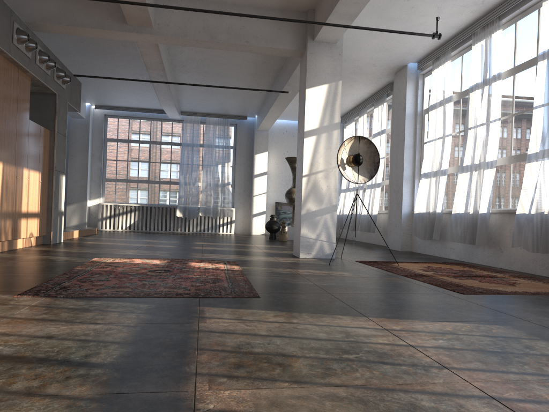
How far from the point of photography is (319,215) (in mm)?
7619

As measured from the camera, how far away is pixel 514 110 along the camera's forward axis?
706 cm

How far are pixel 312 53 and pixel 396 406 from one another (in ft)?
22.2

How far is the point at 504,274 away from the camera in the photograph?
6.14m

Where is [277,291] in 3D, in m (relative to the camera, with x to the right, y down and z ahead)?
(-0.14, 0.65, 4.12)

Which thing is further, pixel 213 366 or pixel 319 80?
pixel 319 80

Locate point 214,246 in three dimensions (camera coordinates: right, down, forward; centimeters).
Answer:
(-161, 60, 949)

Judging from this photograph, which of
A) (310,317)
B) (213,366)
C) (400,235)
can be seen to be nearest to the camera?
(213,366)

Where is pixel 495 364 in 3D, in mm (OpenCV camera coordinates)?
(937, 690, 2213)

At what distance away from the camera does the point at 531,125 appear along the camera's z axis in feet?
22.0

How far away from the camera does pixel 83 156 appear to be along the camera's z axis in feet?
49.1

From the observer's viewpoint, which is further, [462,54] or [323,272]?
[462,54]

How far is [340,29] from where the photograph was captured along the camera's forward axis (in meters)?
7.09

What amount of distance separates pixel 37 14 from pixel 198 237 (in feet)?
22.1

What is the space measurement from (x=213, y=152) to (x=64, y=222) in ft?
17.2

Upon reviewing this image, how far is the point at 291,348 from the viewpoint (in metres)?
2.35

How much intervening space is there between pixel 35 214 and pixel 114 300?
18.0 feet

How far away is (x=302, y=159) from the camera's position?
7664 millimetres

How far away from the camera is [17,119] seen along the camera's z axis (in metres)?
7.09

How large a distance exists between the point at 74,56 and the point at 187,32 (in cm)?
437

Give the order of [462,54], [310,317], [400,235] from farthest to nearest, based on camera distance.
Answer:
1. [400,235]
2. [462,54]
3. [310,317]

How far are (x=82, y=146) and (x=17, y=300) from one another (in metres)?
12.9
